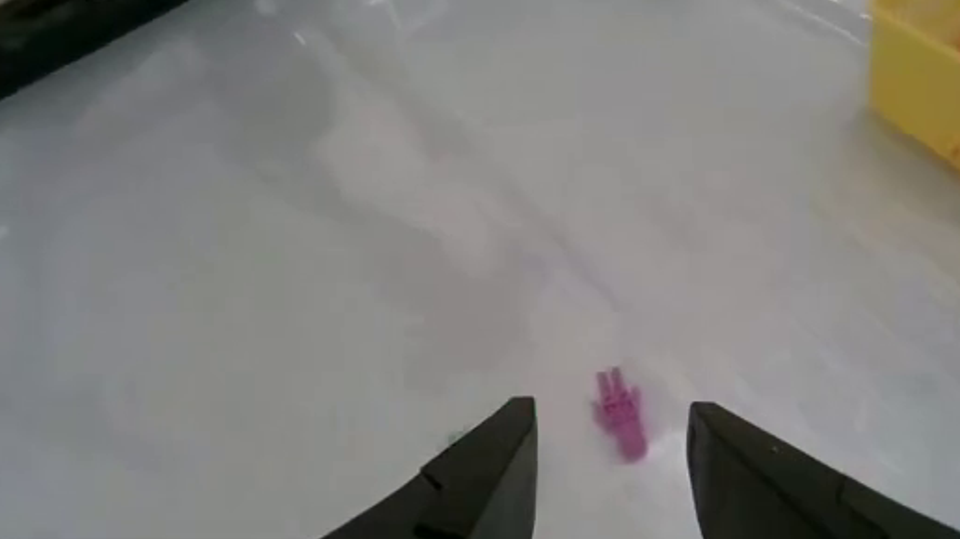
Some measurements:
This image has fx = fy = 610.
Q: Where in the image can you see a purple trinket? It may not be in the frame, in which case answer 'none'.
A: (616, 413)
